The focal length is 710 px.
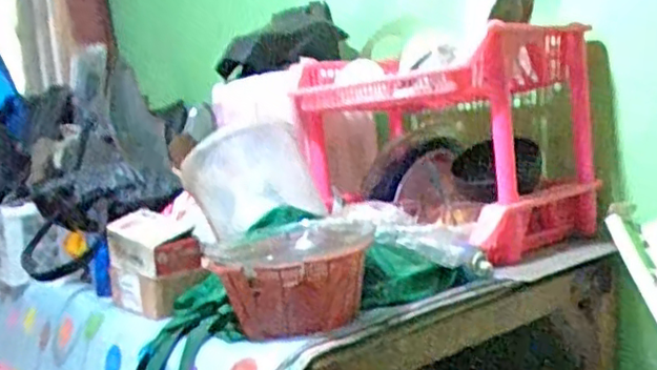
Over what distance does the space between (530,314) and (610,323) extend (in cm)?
23.6

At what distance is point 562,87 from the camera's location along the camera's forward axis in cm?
123.6

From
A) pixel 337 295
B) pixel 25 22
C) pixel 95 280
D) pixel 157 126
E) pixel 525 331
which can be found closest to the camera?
pixel 337 295

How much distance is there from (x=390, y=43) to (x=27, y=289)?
78.3 cm

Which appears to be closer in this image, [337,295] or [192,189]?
[337,295]

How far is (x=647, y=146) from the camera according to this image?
3.743 feet

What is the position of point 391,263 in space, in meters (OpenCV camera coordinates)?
(0.082, 0.102, 0.928)

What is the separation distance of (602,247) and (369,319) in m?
0.462

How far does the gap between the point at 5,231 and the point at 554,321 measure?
950mm

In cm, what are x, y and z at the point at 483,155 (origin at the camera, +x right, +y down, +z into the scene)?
(24.9, -4.8, 114.1)

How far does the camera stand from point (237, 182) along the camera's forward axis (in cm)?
114.2

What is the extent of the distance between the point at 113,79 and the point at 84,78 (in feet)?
0.237

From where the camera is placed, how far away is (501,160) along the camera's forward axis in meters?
1.032

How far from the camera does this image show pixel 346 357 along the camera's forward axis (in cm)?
78.9

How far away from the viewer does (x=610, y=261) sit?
3.699 feet

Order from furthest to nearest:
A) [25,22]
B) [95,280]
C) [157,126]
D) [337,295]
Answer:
1. [25,22]
2. [157,126]
3. [95,280]
4. [337,295]

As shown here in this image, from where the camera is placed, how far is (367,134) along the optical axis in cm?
143.5

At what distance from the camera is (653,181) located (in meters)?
1.136

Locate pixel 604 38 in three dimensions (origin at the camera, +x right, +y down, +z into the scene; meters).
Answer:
(0.453, -0.240, 1.161)

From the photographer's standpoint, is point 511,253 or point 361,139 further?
point 361,139

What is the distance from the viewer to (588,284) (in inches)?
43.30

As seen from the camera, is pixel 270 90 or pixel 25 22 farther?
pixel 25 22
